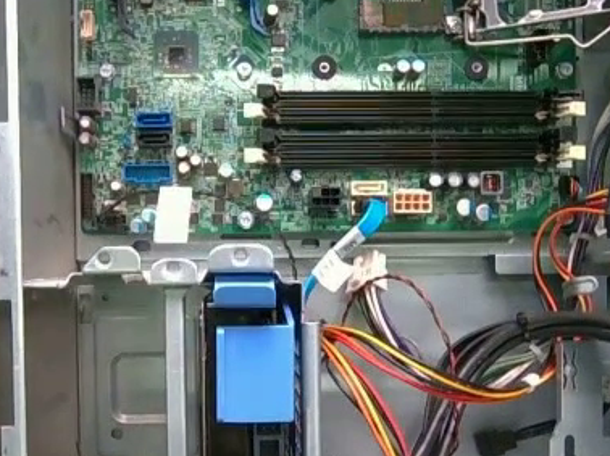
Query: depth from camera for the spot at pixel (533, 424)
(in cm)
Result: 33.2 centimeters from the camera.
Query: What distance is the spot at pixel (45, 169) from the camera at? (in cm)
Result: Roughly 26.3 centimeters.
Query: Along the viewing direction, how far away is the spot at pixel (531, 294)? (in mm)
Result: Somewhere near 334 millimeters.
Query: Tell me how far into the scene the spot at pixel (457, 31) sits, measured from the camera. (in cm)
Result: About 32.5 centimeters from the camera.
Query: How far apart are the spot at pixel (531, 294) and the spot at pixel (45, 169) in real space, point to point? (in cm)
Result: Best guess: 24.2 centimeters.
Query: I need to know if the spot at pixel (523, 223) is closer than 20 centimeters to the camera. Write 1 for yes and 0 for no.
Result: 0
